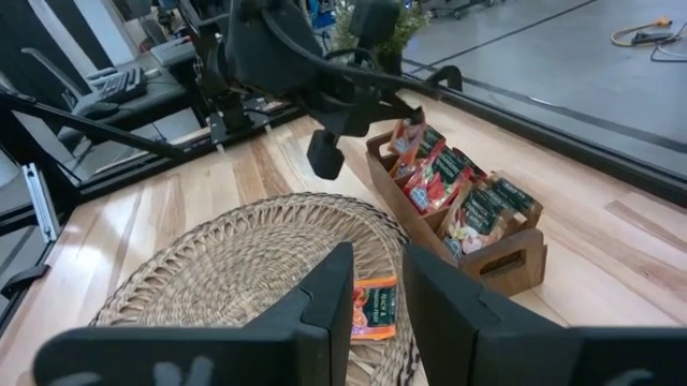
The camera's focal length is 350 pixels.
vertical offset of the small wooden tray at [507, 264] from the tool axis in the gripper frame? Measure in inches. Down: 3.8in
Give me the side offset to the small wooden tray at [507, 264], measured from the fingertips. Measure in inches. Right: 4.8in
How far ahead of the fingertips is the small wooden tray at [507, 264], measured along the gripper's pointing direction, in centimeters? 14.8cm
